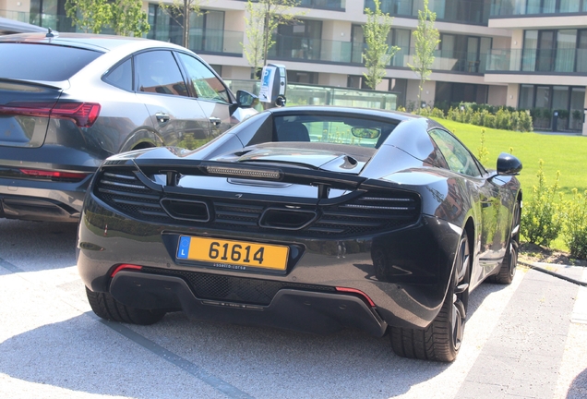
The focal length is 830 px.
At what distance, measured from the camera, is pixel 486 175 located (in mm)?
6156

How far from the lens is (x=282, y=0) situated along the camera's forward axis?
4303 cm

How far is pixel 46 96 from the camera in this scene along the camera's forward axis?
20.4 feet

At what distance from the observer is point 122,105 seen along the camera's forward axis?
6.70 metres

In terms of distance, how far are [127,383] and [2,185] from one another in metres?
2.86

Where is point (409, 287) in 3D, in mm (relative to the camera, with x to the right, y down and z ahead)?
(550, 419, 3963)

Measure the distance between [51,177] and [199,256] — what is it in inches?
101

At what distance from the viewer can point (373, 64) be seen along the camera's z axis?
50.3m

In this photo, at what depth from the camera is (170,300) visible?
4305 mm

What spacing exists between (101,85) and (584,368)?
414 cm

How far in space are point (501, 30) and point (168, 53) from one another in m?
51.5

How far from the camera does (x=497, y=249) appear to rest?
602cm

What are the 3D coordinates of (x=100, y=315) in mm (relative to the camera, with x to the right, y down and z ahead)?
(-1141, 683, 4922)

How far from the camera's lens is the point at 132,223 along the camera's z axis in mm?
4191

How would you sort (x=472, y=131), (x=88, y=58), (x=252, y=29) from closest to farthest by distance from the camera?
(x=88, y=58) → (x=472, y=131) → (x=252, y=29)

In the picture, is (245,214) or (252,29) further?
(252,29)

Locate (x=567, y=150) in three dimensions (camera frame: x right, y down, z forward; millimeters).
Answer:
(8447, -1524, 25750)

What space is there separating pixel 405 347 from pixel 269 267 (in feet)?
3.20

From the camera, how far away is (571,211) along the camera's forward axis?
8.63 metres

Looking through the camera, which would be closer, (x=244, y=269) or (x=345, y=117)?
(x=244, y=269)

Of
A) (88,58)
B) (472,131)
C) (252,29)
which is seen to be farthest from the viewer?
(252,29)

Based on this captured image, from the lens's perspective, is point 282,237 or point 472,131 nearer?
point 282,237

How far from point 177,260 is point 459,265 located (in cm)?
149
